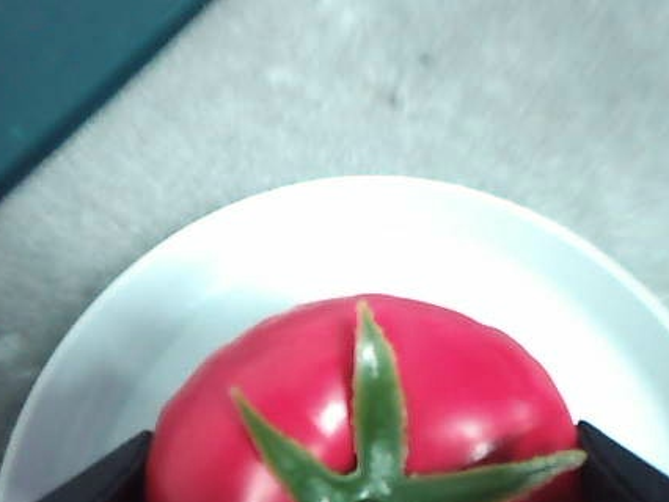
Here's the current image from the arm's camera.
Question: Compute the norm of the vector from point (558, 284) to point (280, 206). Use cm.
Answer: 8.7cm

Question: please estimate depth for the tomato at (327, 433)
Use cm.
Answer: 10.9cm from the camera.

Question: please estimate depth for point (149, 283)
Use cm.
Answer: Depth: 20.0cm.

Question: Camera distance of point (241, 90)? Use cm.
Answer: It's 25.3cm away.

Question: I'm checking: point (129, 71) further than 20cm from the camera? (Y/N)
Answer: Y

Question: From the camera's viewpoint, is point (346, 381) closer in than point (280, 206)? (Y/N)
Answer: Y

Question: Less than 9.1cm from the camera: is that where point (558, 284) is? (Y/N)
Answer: N

